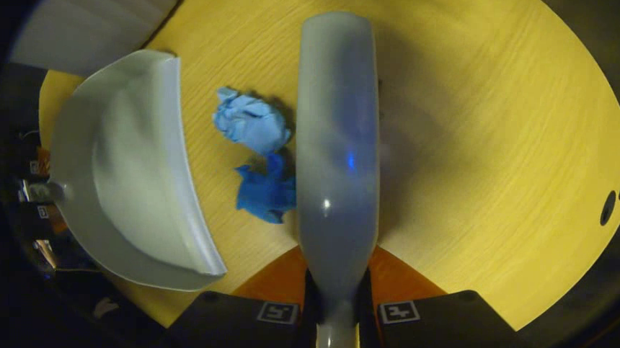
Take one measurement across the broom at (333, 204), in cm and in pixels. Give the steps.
True span ≈ 3.5 cm
Opposite edges: (297, 205), (379, 204)
Apparent span = √((379 - 297)² + (205 - 204)²) = 82 px
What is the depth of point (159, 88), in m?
0.13
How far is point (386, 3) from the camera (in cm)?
12.1
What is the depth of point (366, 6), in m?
0.12
